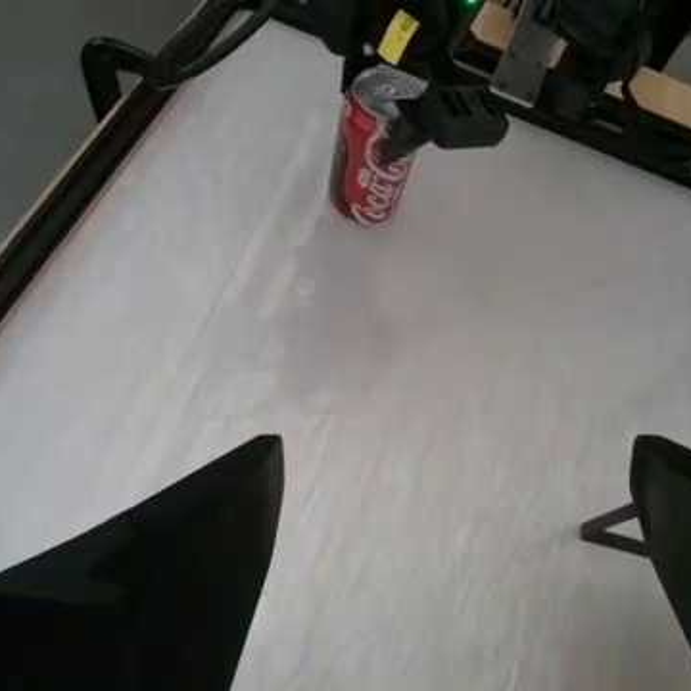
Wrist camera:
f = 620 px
Along the tool's pointing axis, how far past the tip is the can at (367, 181)? No need to be exact. Write numbers in words.
forty-two centimetres
What two moves in the plane perpendicular to the gripper's axis would put the TCP in line with the can at (367, 181)? No need to be exact. Write numbers in words.
left: four centimetres; up: one centimetre
